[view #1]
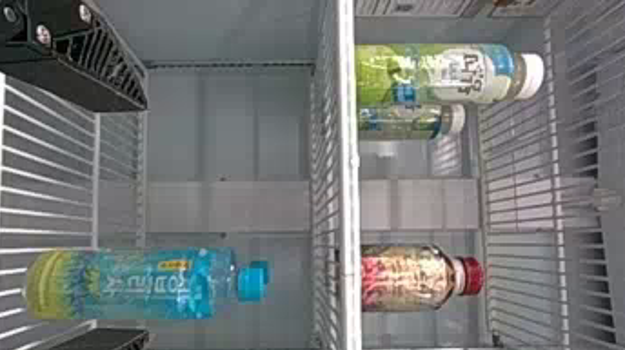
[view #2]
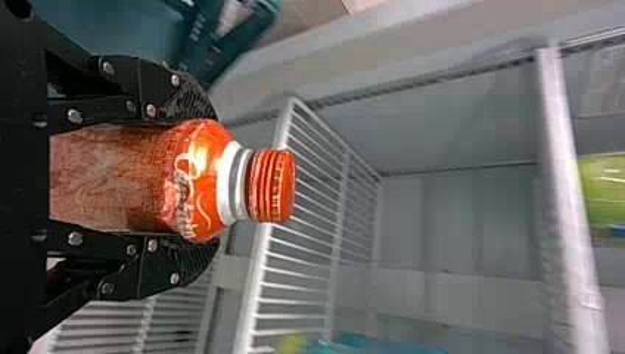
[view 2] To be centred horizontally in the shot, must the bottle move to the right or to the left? right
